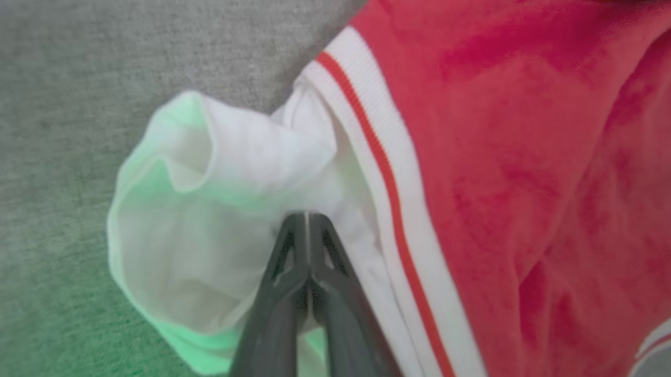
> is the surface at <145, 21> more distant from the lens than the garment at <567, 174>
No
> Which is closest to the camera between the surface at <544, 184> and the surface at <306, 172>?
surface at <306, 172>
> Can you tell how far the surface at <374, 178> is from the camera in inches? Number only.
3.9
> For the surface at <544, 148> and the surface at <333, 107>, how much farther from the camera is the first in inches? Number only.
0.9
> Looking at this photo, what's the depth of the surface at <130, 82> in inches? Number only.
3.2
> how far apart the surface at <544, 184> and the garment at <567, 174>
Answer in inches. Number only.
0.3
